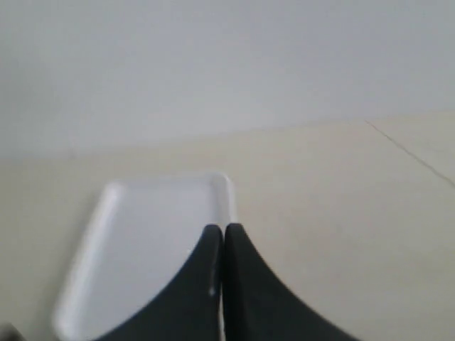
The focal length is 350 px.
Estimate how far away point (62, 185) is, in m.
0.61
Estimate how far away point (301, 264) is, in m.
0.40
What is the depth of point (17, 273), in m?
0.44
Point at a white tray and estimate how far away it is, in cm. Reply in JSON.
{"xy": [144, 229], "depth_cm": 48.4}
